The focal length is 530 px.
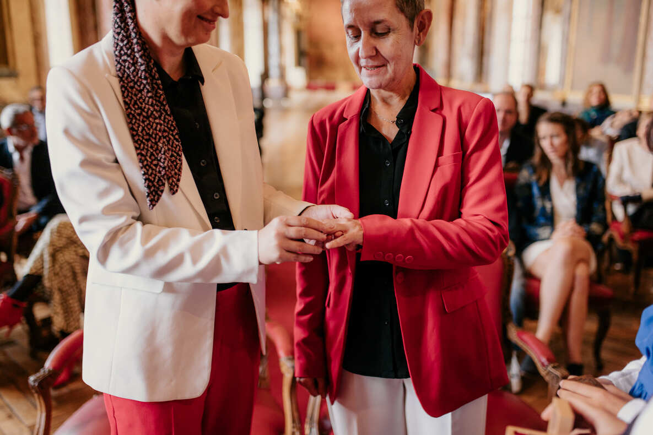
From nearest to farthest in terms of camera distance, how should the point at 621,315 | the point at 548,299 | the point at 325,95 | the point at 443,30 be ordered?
the point at 548,299, the point at 621,315, the point at 443,30, the point at 325,95

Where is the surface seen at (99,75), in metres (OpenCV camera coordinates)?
(-0.47, -0.29, 1.09)

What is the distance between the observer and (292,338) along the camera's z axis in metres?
2.27

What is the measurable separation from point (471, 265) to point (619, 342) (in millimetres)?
3050

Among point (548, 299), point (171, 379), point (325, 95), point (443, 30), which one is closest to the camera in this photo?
point (171, 379)

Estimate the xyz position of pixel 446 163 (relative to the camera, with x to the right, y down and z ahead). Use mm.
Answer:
(291, -131, 1284)

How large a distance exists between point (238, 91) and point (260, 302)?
1.81 feet

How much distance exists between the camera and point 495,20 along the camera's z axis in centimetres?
1278

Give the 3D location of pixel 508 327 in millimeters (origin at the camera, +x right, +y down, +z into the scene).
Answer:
(786, 476, 2275)

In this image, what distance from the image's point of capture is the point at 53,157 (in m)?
1.06

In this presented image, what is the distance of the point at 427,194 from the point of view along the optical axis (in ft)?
4.25

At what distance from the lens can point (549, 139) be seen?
11.3ft

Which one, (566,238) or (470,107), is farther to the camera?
(566,238)

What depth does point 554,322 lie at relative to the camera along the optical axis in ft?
10.2

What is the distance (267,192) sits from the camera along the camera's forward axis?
57.3 inches

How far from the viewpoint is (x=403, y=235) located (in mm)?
1221

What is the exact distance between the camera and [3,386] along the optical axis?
324 centimetres

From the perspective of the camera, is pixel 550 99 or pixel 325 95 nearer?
pixel 550 99

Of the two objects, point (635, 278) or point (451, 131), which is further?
point (635, 278)

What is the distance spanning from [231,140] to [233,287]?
37 centimetres

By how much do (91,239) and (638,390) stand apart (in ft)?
4.18

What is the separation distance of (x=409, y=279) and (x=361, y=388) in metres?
0.33

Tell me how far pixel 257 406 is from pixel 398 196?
112 cm
